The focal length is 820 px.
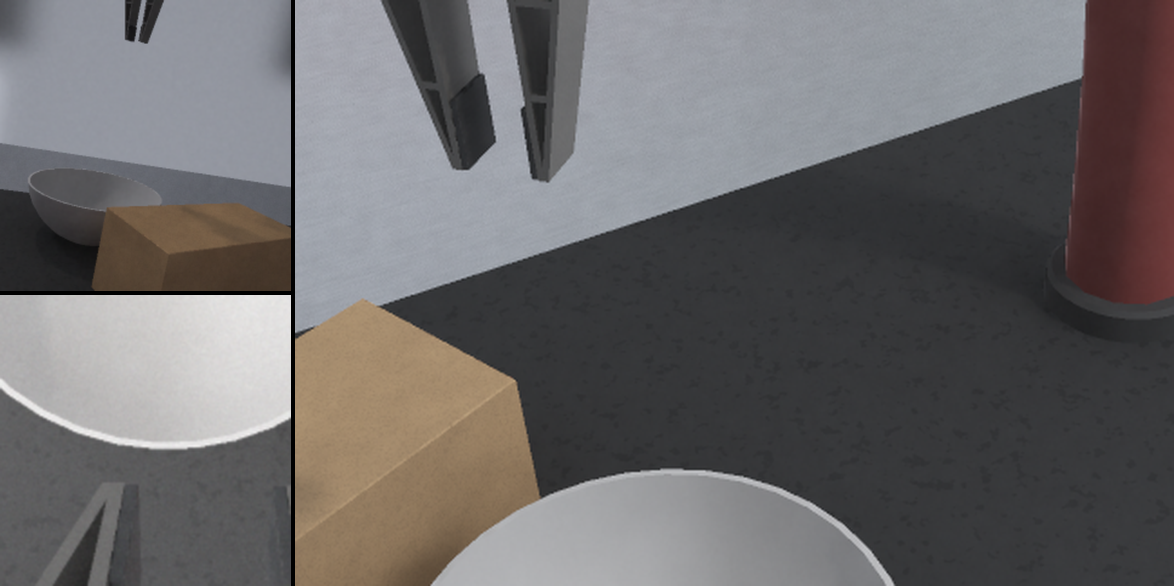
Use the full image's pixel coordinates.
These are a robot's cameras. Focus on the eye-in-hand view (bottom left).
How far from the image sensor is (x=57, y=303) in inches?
14.82

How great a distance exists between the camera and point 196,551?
18.42 inches

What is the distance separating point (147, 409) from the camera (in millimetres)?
367

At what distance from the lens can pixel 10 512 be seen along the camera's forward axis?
1.517 ft
